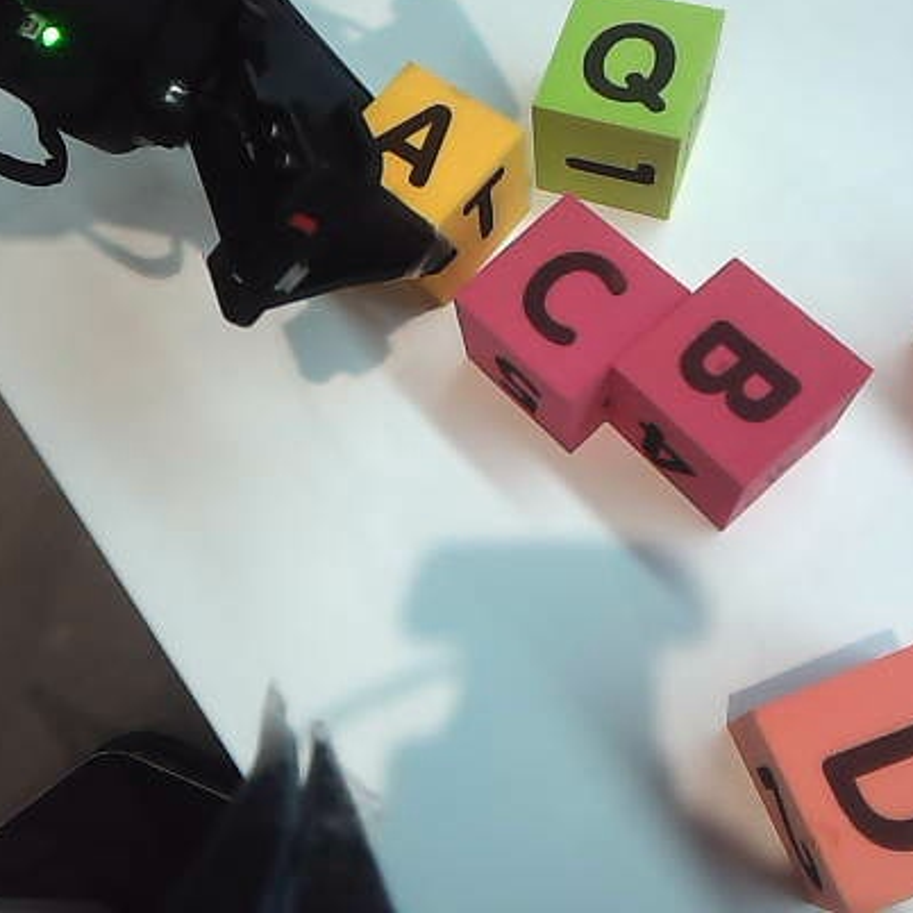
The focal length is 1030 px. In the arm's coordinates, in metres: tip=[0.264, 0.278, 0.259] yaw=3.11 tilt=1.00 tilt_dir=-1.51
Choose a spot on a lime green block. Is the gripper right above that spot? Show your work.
Lime green block: at (627, 78)
Spot straight below the gripper: (485, 828)
Error right in the image ≈ 0.055 m
Error up in the image ≈ 0.224 m
Image right, in the arm's axes = (cos(yaw), sin(yaw)) = (cos(3.11), sin(3.11)) = (-1.000, 0.032)
Image up, in the arm's axes = (-sin(yaw), cos(yaw)) = (-0.032, -1.000)
Move = error right · image right + error up · image up = 0.055 · (-1.000, 0.032) + 0.224 · (-0.032, -1.000) = (-0.062, -0.222) m
Goal = tip + move = (0.264, 0.278) + (-0.062, -0.222) = (0.202, 0.056) m
Distance to move = √((-0.062)² + (-0.222)²) = 0.230 m
Lined up (within 0.02 m)? 0.230 ≥ 0.02, so no
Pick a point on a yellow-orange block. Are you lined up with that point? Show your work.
Yellow-orange block: at (453, 151)
Spot straight below the gripper: (485, 828)
Error right in the image ≈ -0.002 m
Error up in the image ≈ 0.201 m
Image right, in the arm's axes = (cos(yaw), sin(yaw)) = (cos(3.11), sin(3.11)) = (-1.000, 0.032)
Image up, in the arm's axes = (-sin(yaw), cos(yaw)) = (-0.032, -1.000)
Move = error right · image right + error up · image up = -0.002 · (-1.000, 0.032) + 0.201 · (-0.032, -1.000) = (-0.004, -0.201) m
Goal = tip + move = (0.264, 0.278) + (-0.004, -0.201) = (0.260, 0.077) m
Distance to move = √((-0.004)² + (-0.201)²) = 0.201 m
Lined up (within 0.02 m)? 0.201 ≥ 0.02, so no
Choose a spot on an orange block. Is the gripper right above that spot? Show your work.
Orange block: at (891, 789)
Spot straight below the gripper: (485, 828)
Error right in the image ≈ 0.102 m
Error up in the image ≈ 0.009 m
Image right, in the arm's axes = (cos(yaw), sin(yaw)) = (cos(3.11), sin(3.11)) = (-1.000, 0.032)
Image up, in the arm's axes = (-sin(yaw), cos(yaw)) = (-0.032, -1.000)
Move = error right · image right + error up · image up = 0.102 · (-1.000, 0.032) + 0.009 · (-0.032, -1.000) = (-0.102, -0.006) m
Goal = tip + move = (0.264, 0.278) + (-0.102, -0.006) = (0.162, 0.272) m
Distance to move = √((-0.102)² + (-0.006)²) = 0.102 m
Lined up (within 0.02 m)? 0.102 ≥ 0.02, so no
